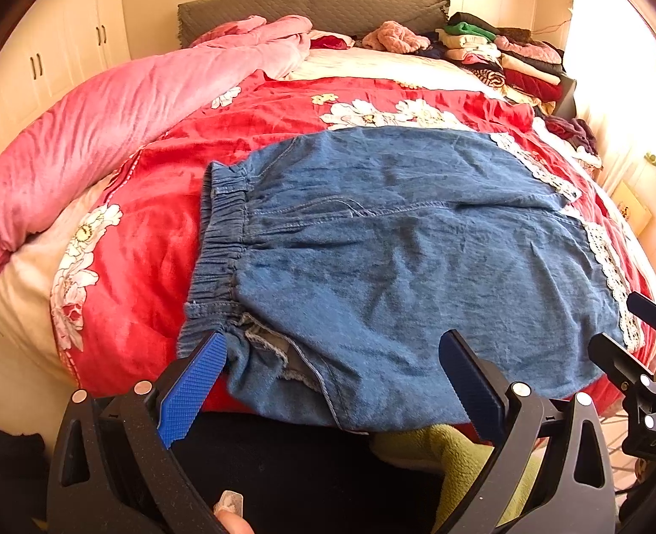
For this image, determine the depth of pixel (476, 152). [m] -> 0.319 meters
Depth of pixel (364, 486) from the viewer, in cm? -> 11.2 centimeters
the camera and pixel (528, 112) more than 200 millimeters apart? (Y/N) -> Y
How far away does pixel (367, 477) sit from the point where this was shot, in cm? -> 11.6 centimeters
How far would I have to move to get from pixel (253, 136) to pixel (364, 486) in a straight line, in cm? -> 39.4 centimeters
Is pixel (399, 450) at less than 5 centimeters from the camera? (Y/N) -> N
